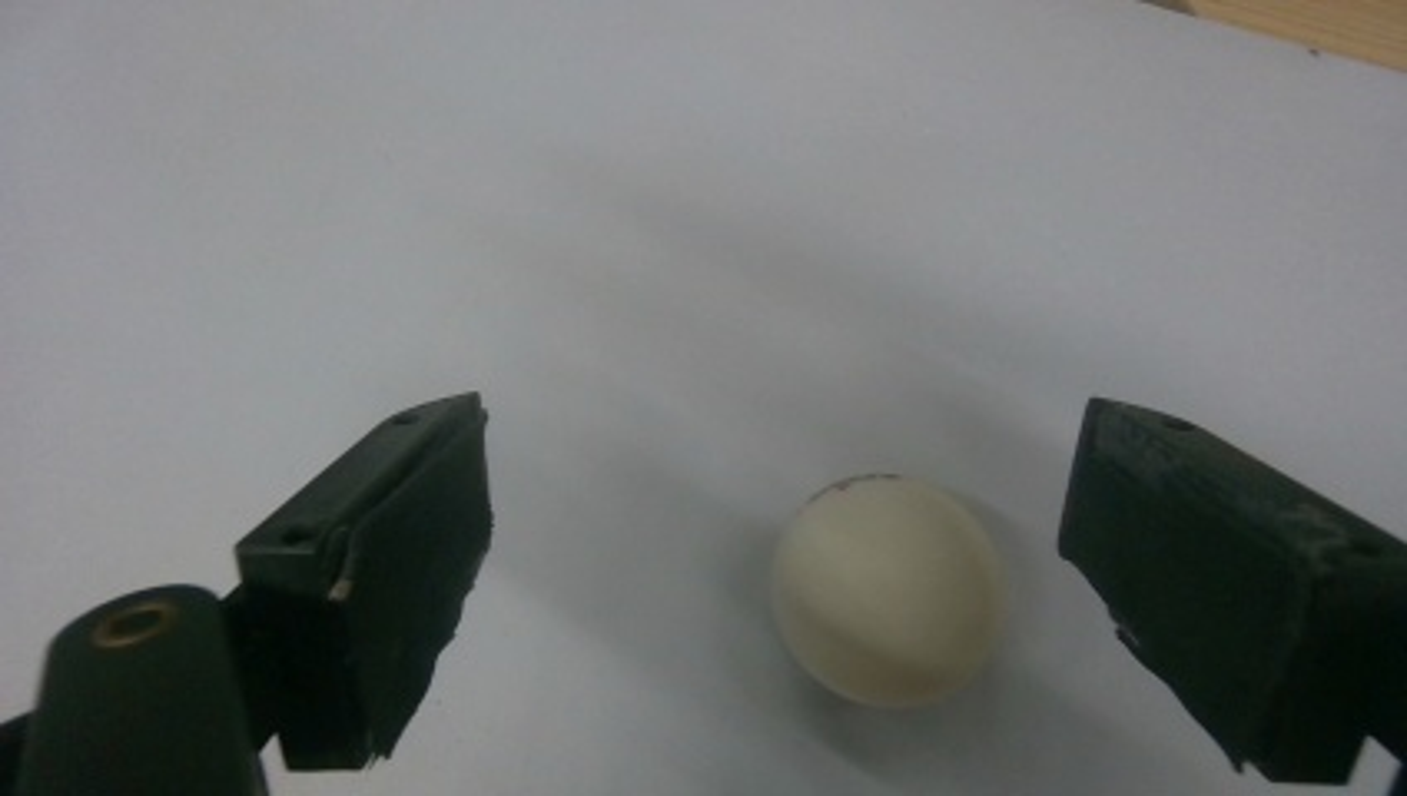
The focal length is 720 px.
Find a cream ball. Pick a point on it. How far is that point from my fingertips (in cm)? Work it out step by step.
Where the fingertips would meet: pixel (759, 439), depth ≈ 11.2 cm
Cream ball: pixel (890, 592), depth ≈ 11.4 cm
Ahead = object depth - fingertip depth = 11.4 - 11.2 = 0.2 cm
Right of the fingertips ≈ 2.1 cm
Down from the fingertips ≈ 2.4 cm
Total distance = √(ahead² + right² + down²) = √(0.2² + 2.1² + 2.4²) = 3.2 cm
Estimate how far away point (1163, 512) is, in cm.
7.7
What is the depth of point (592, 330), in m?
0.178
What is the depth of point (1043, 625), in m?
0.143
